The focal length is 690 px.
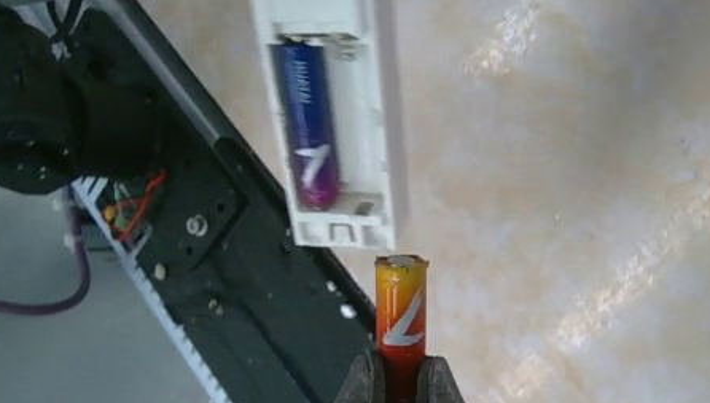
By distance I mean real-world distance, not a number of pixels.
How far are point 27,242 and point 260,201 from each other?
24.5cm

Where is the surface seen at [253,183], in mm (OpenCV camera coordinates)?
(-62, -10, 444)

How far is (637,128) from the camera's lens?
313 mm

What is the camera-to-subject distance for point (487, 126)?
357 millimetres

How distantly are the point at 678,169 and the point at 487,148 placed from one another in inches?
3.77

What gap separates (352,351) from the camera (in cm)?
40.1

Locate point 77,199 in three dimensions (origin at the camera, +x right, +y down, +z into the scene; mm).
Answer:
(-208, 0, 544)

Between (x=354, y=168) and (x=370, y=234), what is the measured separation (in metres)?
0.019

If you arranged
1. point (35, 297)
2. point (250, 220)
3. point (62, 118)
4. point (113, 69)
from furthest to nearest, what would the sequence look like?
1. point (35, 297)
2. point (113, 69)
3. point (250, 220)
4. point (62, 118)

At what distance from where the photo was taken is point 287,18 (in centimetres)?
16.4

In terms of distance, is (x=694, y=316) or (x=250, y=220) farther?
(x=250, y=220)

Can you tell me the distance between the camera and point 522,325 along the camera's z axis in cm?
34.4

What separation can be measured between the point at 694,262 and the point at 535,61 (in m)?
0.124

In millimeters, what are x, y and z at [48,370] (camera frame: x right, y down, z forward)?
(-241, 135, 559)

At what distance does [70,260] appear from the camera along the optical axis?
545 millimetres

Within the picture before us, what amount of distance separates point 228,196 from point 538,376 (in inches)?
8.74

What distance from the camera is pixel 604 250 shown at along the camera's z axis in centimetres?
32.1

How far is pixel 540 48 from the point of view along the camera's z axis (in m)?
0.341

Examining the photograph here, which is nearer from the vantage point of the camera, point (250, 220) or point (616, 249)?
point (616, 249)

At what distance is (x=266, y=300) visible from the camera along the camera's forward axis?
1.432 ft

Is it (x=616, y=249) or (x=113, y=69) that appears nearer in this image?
(x=616, y=249)

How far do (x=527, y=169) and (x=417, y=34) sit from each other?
9.8 cm

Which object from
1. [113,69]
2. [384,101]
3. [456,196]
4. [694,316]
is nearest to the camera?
[384,101]
